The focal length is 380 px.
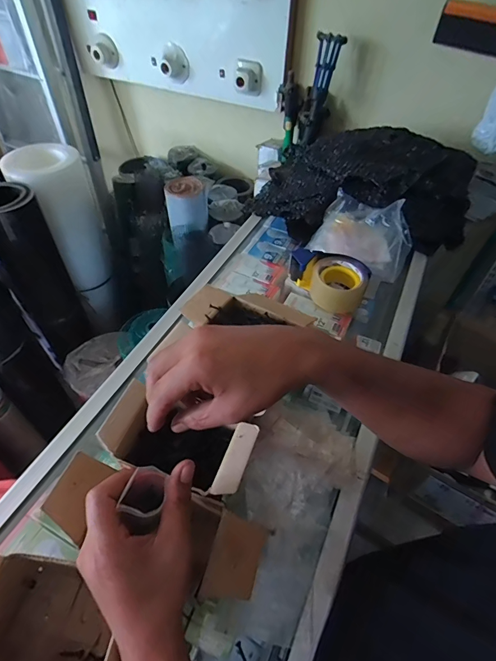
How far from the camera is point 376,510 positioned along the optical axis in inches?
45.26

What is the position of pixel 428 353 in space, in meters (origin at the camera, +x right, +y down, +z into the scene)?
(0.695, 0.086, 1.461)

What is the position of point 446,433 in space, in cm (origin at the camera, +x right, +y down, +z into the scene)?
(18.9, 9.8, 36.3)

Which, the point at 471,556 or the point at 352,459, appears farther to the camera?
the point at 352,459

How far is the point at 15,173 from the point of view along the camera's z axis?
45.35 inches

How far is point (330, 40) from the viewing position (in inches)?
38.20

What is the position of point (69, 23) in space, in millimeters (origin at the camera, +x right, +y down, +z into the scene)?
(-642, -1104, 1314)

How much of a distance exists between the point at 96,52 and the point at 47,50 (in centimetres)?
17.7

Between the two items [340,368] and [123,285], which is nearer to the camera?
[340,368]

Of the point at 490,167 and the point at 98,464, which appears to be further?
the point at 490,167

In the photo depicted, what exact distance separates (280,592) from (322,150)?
0.908 meters

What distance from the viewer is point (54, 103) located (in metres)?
1.389

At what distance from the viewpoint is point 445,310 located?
53.56 inches

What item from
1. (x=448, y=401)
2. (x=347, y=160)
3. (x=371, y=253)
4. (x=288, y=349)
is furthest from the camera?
(x=347, y=160)

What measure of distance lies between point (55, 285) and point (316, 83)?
1.000m

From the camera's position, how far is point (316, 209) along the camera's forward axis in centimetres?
80.8

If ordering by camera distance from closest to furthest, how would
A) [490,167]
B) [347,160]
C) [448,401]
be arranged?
[448,401], [347,160], [490,167]

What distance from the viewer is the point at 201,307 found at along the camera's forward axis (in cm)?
57.3

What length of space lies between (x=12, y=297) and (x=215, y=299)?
1.123 metres

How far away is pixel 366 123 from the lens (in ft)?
4.666

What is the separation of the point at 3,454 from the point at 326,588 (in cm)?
135.7

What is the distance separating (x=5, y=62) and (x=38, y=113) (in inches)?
7.61

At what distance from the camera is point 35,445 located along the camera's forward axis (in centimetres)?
143.7
